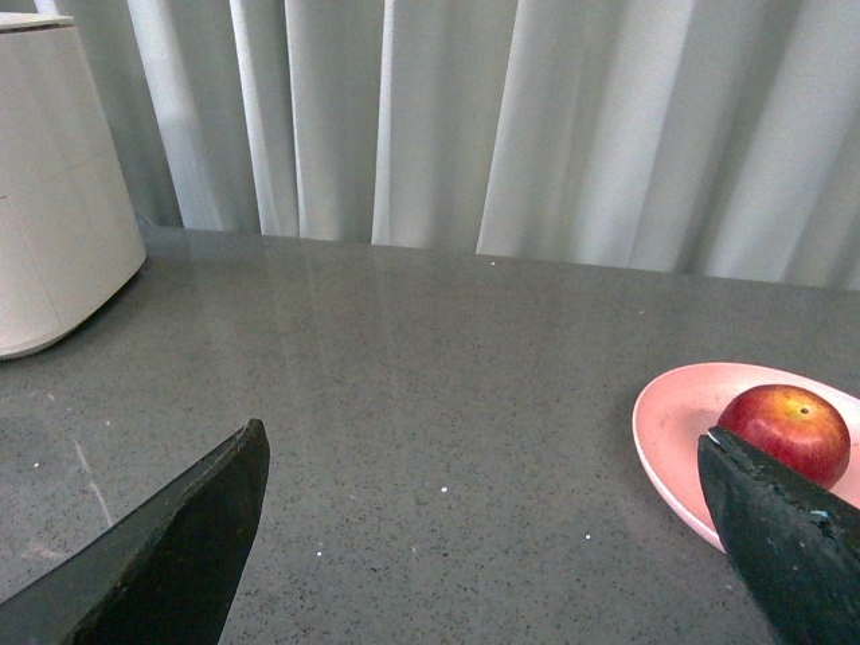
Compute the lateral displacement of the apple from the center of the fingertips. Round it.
right by 23 centimetres
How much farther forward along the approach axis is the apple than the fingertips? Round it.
20 centimetres
